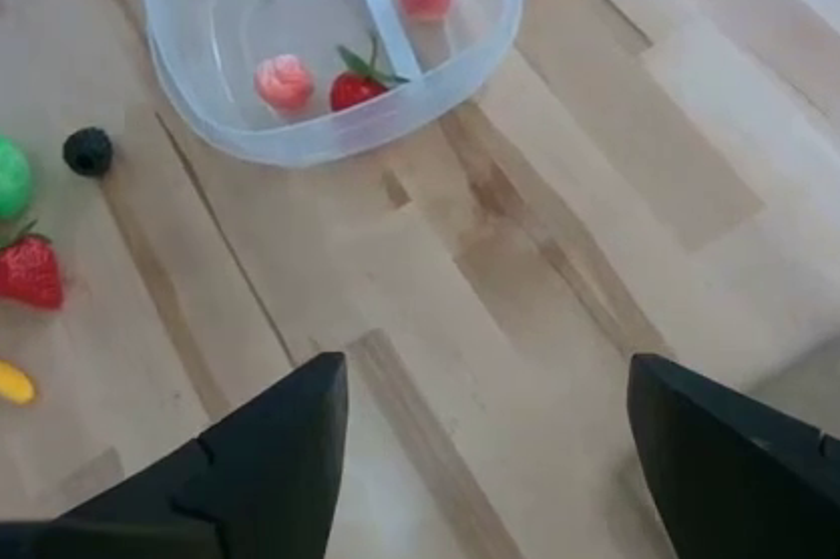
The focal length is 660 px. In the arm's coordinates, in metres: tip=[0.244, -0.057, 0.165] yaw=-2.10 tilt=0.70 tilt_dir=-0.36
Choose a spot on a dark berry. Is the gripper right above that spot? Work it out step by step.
Dark berry: pixel (87, 149)
Going straight down, the gripper lands at: (526, 453)
Error right in the image ~ -0.213 m
Error up in the image ~ 0.146 m
Image right, in the arm's axes = (cos(yaw), sin(yaw)) = (cos(-2.10), sin(-2.10)) = (-0.505, -0.863)
Image up, in the arm's axes = (-sin(yaw), cos(yaw)) = (0.863, -0.505)
Move = error right * image right + error up * image up = -0.213 * (-0.505, -0.863) + 0.146 * (0.863, -0.505) = (0.234, 0.110) m
Target = tip + move = (0.244, -0.057) + (0.234, 0.110) = (0.478, 0.053) m
Length of the move = sqrt(0.234**2 + 0.110**2) = 0.259 m
Lined up (within 0.02 m)? 0.259 >= 0.02, so no
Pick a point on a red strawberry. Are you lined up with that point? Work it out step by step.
Red strawberry: pixel (19, 272)
Going straight down, the gripper lands at: (526, 453)
Error right in the image ~ -0.229 m
Error up in the image ~ 0.079 m
Image right, in the arm's axes = (cos(yaw), sin(yaw)) = (cos(-2.10), sin(-2.10)) = (-0.505, -0.863)
Image up, in the arm's axes = (-sin(yaw), cos(yaw)) = (0.863, -0.505)
Move = error right * image right + error up * image up = -0.229 * (-0.505, -0.863) + 0.079 * (0.863, -0.505) = (0.184, 0.158) m
Target = tip + move = (0.244, -0.057) + (0.184, 0.158) = (0.428, 0.101) m
Length of the move = sqrt(0.184**2 + 0.158**2) = 0.243 m
Lined up (within 0.02 m)? 0.243 >= 0.02, so no
